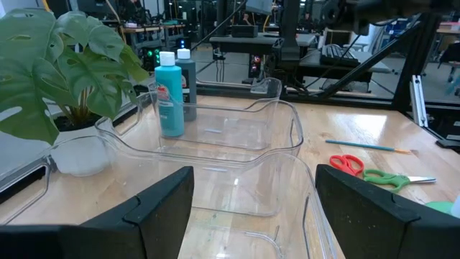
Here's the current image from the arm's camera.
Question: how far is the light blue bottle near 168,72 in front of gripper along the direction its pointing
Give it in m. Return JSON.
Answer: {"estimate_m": 0.336}

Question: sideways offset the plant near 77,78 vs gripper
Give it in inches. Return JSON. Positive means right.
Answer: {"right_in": -7.1}

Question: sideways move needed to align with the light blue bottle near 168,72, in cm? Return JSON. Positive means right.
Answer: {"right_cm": -12.6}

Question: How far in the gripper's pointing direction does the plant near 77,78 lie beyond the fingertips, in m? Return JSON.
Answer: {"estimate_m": 0.159}

